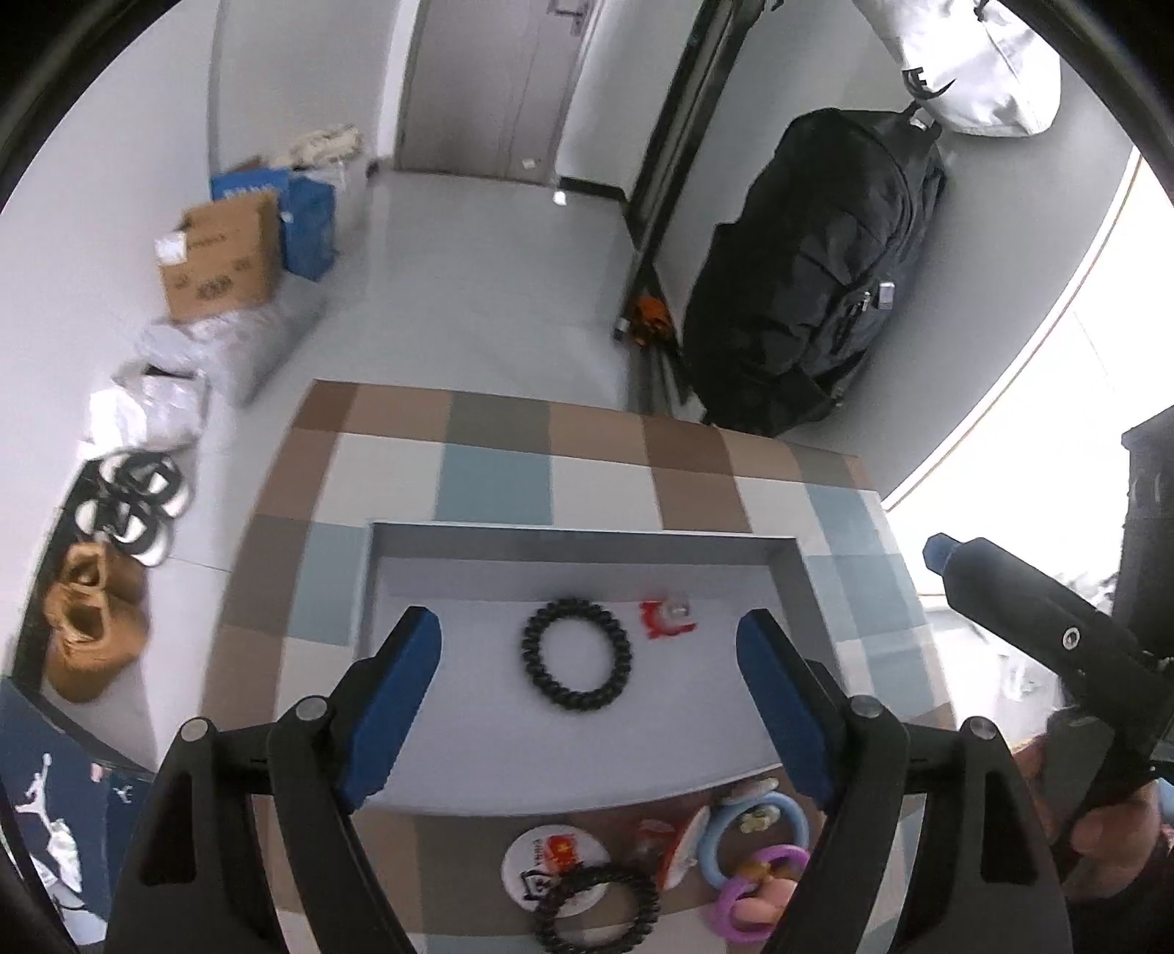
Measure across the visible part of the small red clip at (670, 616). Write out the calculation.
Real span ≈ 2.4 cm
Edge pixels: (641, 621), (690, 613)
Span in pixels = √((690 − 641)² + (621 − 613)²) = 50 px
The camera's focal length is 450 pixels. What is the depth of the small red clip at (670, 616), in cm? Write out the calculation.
Depth = focal length × real span ÷ span in pixels = 450 × 2.4 ÷ 50 = 21.6 cm
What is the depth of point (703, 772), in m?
0.17
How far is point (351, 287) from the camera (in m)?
1.02
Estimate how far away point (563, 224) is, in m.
1.60
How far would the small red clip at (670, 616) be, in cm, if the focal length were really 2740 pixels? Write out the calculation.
Depth = focal length × real span ÷ span in pixels = 2740 × 2.4 ÷ 50 = 131.5 cm
